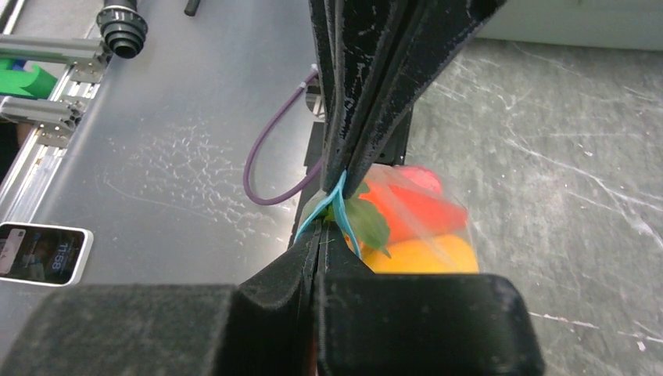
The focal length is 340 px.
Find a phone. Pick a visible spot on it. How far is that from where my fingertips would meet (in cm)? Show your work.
Where the fingertips would meet: at (324, 229), depth ≈ 14.9 cm
Phone: at (44, 252), depth ≈ 44.9 cm
Forward = object depth − fingertip depth = 44.9 − 14.9 = 30.0 cm
Right of the fingertips ≈ -38.6 cm
Down from the fingertips ≈ 7.0 cm
Straight-line distance = √(forward² + right² + down²) = √(30.0² + (-38.6)² + 7.0²) = 49.4 cm
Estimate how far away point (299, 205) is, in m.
0.422
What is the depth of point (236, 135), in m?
0.475
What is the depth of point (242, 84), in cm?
50.4
